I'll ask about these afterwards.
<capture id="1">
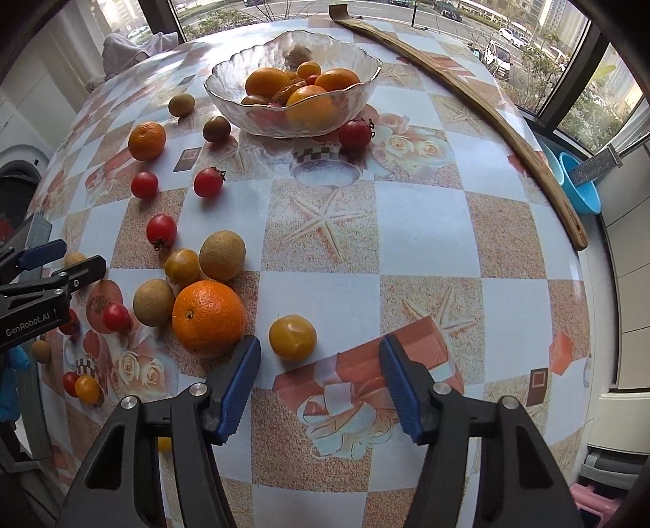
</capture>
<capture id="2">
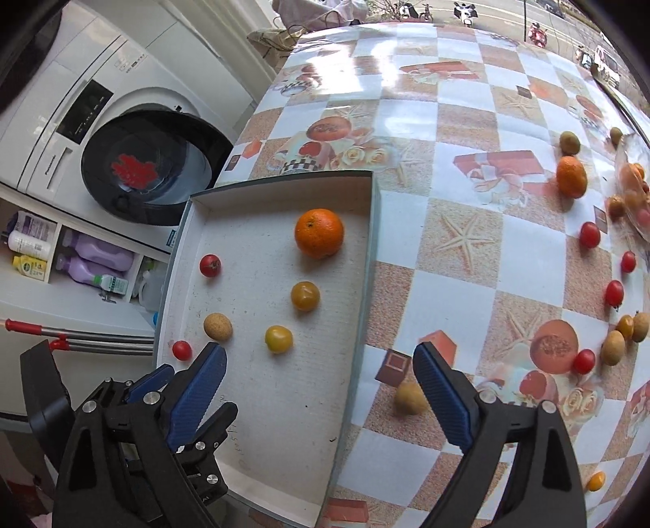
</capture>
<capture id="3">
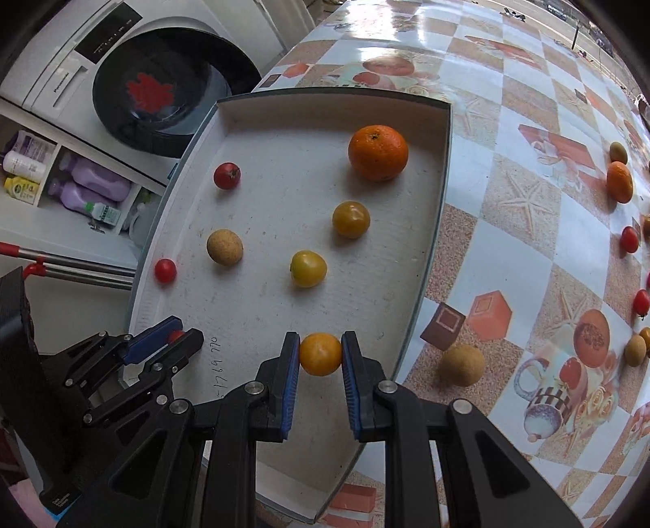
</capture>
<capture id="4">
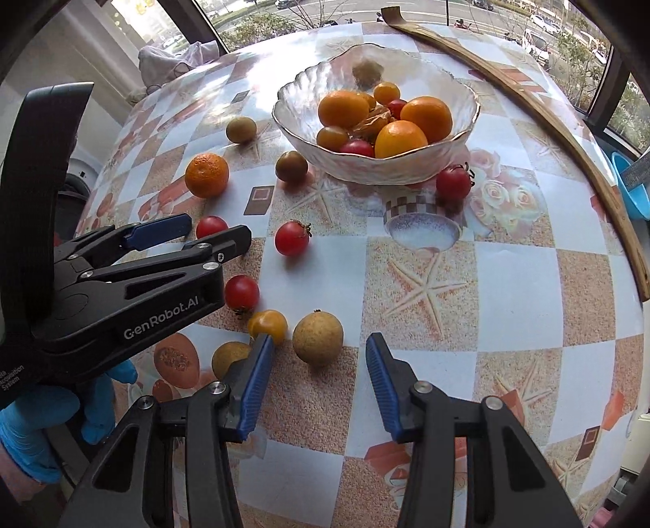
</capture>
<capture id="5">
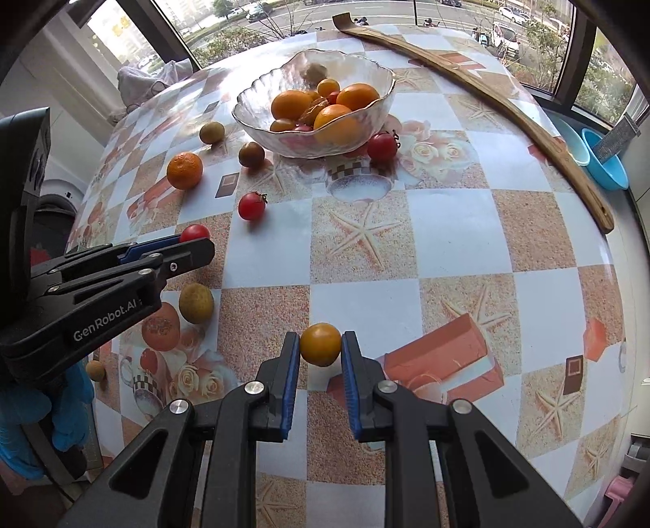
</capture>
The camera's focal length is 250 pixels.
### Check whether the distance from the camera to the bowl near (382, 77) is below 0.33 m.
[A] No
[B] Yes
B

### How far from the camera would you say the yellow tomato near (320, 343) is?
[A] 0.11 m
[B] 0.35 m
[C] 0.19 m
A

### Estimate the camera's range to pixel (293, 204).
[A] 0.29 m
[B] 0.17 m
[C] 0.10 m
B

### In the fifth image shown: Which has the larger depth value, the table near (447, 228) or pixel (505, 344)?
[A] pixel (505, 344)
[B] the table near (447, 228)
B

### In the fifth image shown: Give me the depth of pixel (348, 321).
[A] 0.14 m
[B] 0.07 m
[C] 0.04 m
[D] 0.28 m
A

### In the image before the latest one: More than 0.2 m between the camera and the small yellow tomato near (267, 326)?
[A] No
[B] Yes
A

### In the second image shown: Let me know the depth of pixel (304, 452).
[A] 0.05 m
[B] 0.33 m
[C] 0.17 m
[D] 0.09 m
C

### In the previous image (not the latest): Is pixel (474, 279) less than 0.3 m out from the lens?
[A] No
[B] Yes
B

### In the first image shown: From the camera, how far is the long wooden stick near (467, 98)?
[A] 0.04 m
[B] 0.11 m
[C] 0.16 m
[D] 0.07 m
C

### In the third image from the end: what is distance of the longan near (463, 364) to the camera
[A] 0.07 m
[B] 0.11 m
B

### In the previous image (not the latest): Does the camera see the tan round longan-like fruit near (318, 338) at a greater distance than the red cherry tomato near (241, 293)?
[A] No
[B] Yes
A

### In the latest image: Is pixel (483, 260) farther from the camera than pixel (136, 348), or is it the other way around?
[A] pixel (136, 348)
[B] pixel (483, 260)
A

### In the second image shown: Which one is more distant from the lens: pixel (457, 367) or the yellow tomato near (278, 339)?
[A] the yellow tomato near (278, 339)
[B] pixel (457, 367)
A

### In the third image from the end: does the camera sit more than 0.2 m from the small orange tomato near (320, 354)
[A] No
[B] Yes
A

